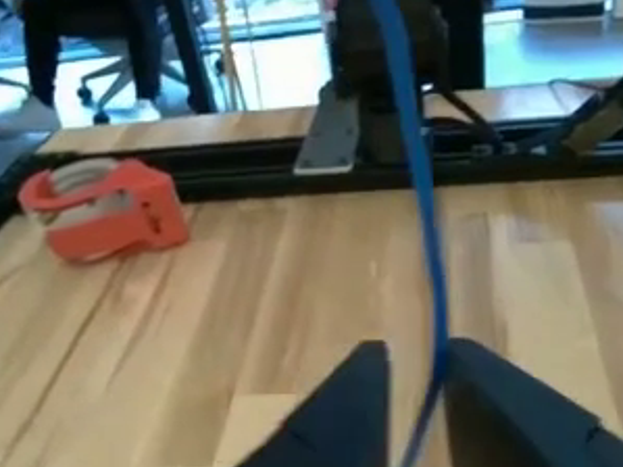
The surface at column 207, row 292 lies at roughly 49.6cm from the camera.
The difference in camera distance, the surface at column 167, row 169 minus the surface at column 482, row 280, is 19.1cm.
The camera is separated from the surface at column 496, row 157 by 54.5cm.
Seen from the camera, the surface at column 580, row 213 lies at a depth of 49.7cm.
